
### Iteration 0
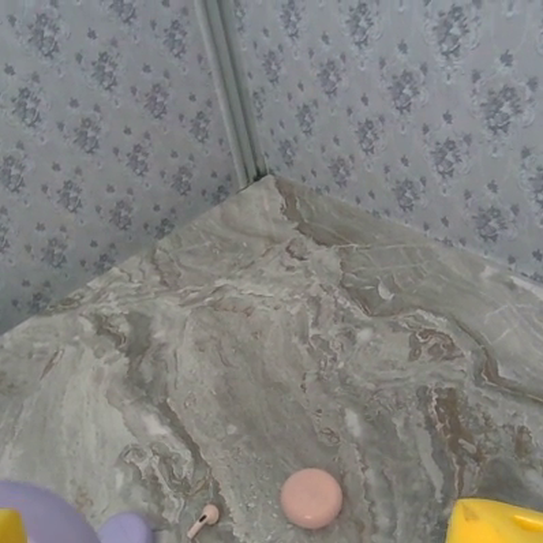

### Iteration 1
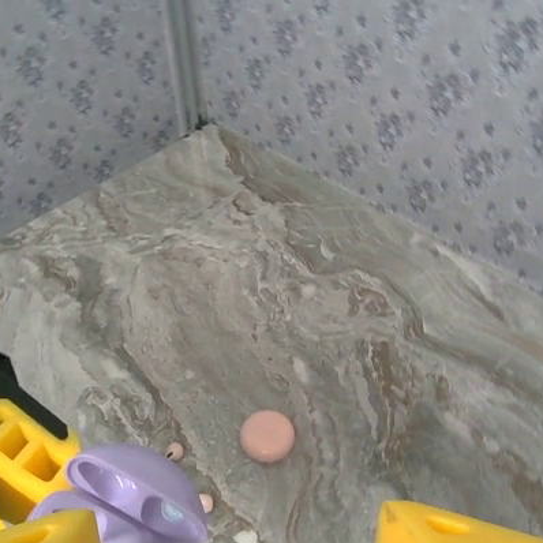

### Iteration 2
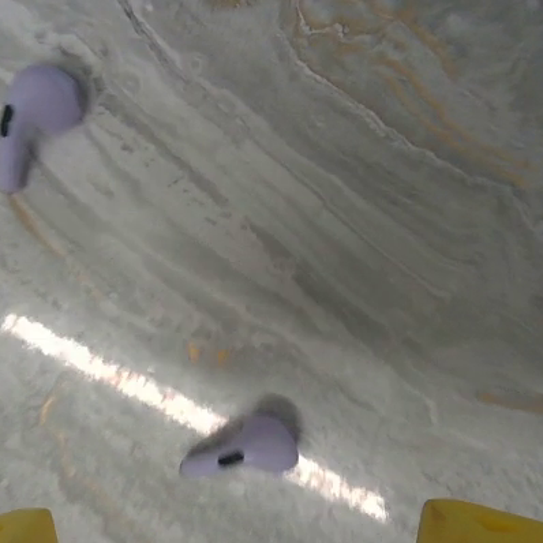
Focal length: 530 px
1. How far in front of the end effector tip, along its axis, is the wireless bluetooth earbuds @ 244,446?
3.9 cm.
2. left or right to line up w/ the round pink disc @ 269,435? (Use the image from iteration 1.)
Right.
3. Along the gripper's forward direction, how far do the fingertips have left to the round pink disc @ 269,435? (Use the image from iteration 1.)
32.3 cm.
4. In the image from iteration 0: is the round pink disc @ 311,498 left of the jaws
No.
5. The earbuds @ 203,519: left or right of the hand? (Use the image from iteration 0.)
Left.
